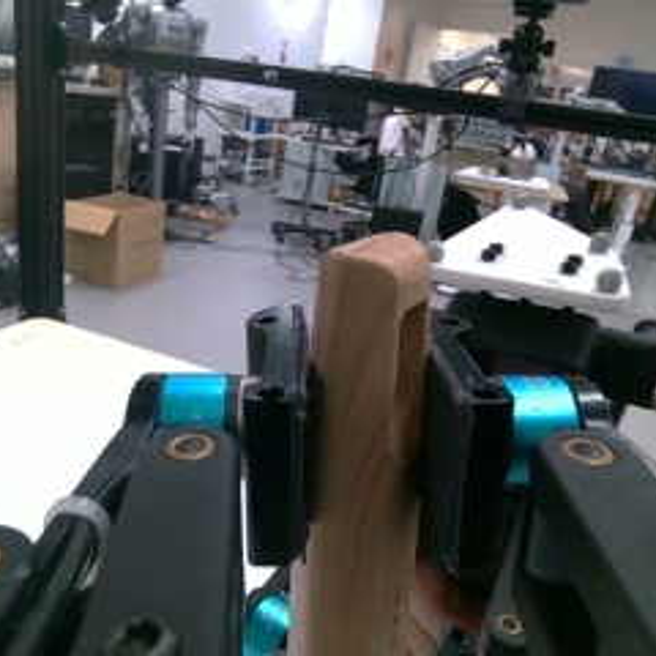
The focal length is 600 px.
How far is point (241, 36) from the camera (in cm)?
427.4
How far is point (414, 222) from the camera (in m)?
3.633
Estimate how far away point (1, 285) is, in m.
2.396
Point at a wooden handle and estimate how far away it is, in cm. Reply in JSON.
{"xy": [359, 452], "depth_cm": 8.6}
